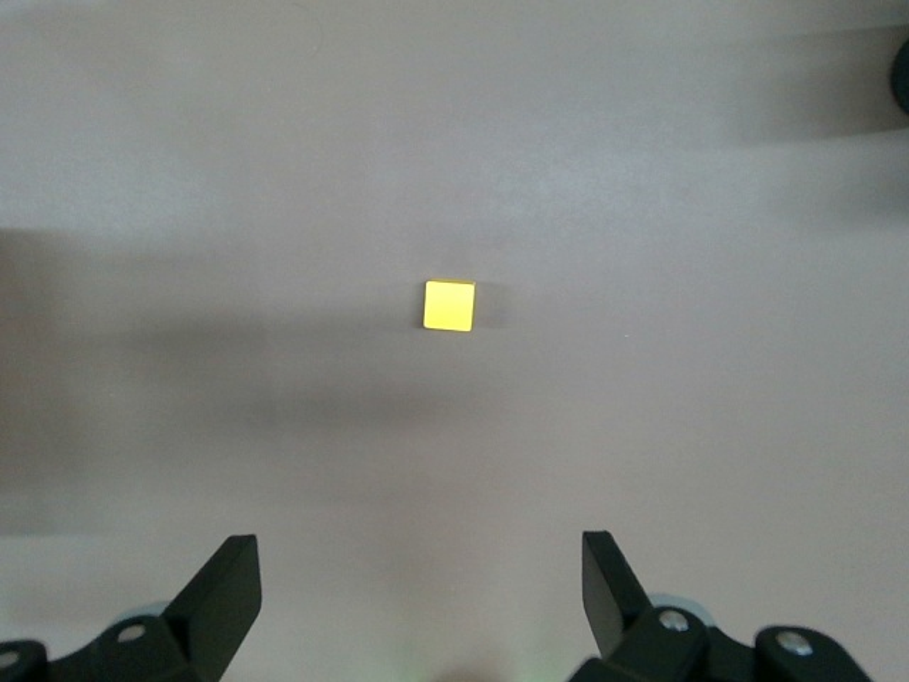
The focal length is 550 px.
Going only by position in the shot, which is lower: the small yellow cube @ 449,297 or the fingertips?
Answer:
The fingertips
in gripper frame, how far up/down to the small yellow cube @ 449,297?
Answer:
Up: 5.9 centimetres
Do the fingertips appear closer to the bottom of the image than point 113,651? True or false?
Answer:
False
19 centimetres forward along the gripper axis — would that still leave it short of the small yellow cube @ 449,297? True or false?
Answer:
True
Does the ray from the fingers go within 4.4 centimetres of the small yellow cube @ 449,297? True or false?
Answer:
False
